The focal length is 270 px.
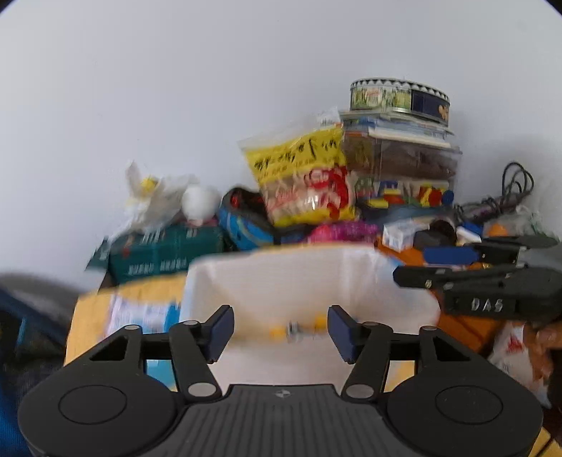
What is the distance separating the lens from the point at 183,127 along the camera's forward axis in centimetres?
62.8

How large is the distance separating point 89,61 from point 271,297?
29.00 inches

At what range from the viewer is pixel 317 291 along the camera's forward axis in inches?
15.82

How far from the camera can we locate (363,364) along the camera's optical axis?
0.223ft

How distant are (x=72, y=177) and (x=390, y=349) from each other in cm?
80.5

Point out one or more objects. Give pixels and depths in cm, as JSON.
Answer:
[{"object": "green carton", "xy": [166, 254], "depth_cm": 53.5}, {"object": "white open box", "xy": [298, 279], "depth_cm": 38.9}, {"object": "white plastic bag", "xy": [152, 197], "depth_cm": 52.7}]

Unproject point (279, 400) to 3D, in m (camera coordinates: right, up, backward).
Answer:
(0.000, -0.040, -0.054)

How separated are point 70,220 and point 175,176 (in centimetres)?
37.2

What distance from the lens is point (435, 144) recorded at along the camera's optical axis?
1.641 feet

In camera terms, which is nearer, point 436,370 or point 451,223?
point 436,370

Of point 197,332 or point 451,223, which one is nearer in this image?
point 197,332

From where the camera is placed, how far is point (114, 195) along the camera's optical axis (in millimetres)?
629

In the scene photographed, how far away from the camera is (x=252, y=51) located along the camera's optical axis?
0.591 meters

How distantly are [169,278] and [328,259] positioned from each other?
312mm

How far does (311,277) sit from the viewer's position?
1.287 feet

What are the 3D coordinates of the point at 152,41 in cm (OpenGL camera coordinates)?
(-32.6, 49.3, -50.5)

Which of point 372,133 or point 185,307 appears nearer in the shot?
point 185,307

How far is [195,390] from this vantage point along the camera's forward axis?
5.7cm
